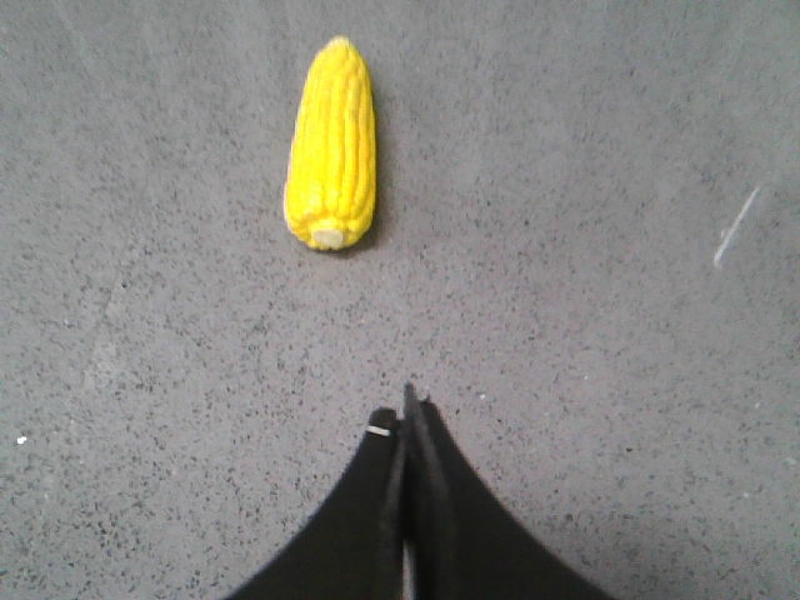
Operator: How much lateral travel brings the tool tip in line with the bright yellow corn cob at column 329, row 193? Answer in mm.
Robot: left 41 millimetres
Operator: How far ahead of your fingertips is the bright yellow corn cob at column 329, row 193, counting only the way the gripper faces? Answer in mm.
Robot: ~230 millimetres
